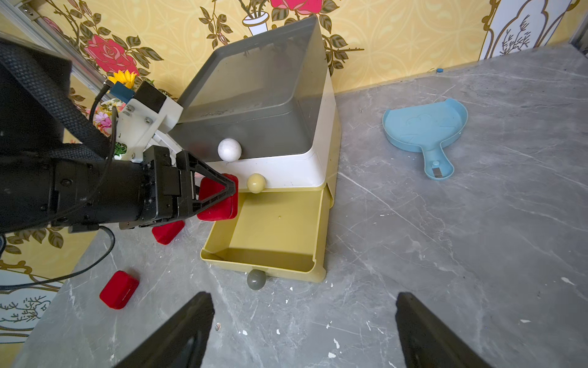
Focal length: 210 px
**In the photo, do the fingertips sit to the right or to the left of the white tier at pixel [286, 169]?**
right

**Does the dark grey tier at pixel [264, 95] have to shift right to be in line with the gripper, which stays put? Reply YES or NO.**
YES.

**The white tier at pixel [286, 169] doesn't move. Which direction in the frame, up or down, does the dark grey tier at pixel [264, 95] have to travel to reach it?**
down

